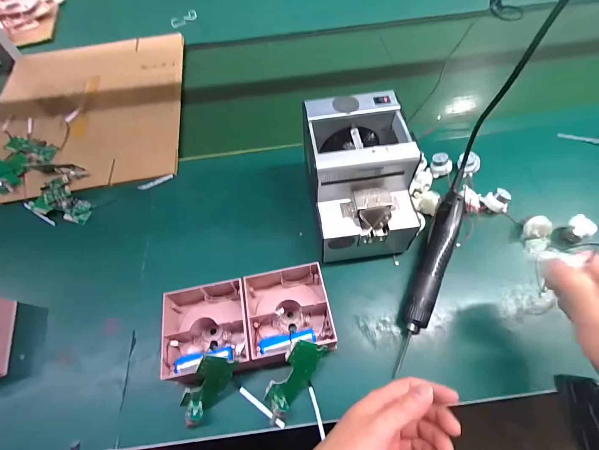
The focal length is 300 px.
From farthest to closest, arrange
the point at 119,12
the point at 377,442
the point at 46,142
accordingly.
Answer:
the point at 119,12 → the point at 46,142 → the point at 377,442

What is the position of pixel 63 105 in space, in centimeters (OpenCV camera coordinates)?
(-49.6, -25.2, 63.9)

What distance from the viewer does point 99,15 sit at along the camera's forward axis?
83.6 centimetres

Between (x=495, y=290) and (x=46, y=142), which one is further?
(x=46, y=142)

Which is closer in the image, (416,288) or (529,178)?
(416,288)

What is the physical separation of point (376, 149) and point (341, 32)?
0.60m

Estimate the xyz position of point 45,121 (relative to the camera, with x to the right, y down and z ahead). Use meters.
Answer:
(-0.541, -0.221, 0.645)

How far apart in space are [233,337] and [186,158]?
1.168 feet

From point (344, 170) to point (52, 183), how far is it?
1.639ft

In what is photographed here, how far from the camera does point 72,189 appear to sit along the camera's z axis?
509mm

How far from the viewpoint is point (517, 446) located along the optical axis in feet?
2.88

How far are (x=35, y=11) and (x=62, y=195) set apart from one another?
2.485 ft

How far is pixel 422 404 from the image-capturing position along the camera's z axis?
271 mm

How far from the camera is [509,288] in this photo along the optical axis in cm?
41.7

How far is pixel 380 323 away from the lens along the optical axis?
1.319ft

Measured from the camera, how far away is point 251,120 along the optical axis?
28.78 inches

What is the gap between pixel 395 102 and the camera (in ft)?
1.30

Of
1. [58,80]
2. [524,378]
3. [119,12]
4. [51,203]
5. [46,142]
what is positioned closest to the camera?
[524,378]

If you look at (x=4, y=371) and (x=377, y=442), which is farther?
(x=4, y=371)

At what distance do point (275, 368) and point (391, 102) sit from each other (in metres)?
0.38

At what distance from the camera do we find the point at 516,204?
0.74 metres

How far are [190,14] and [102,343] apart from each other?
0.88m

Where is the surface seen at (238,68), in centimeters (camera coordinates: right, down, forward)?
(-14.5, -37.1, 71.9)
